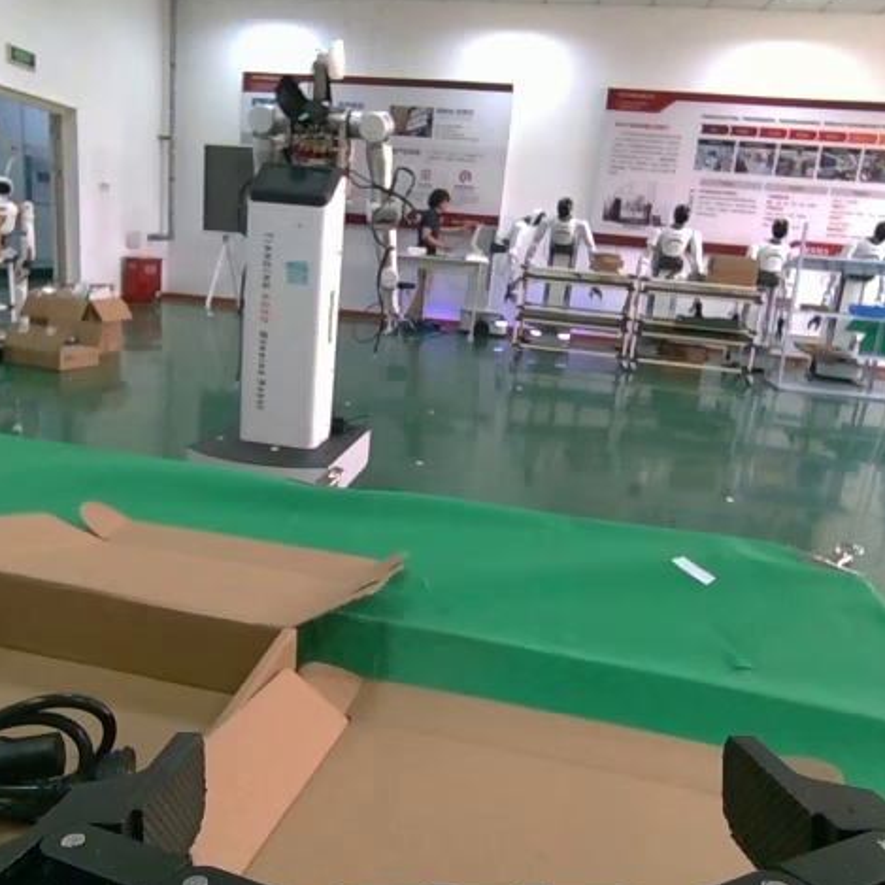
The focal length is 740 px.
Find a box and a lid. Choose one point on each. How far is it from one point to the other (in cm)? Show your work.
Box: at (729, 270), depth ≈ 588.8 cm
Lid: at (229, 578), depth ≈ 56.5 cm
Offset in the image plane ≈ 309.8 cm
Depth offset = 588.8 - 56.5 = 532.3 cm
Total distance = sqrt(offset in the image plane^2 + depth offset^2) = sqrt(309.8^2 + 532.3^2) = 615.9 cm
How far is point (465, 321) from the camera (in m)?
6.414
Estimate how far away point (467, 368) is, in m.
5.495
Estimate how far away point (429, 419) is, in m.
4.137
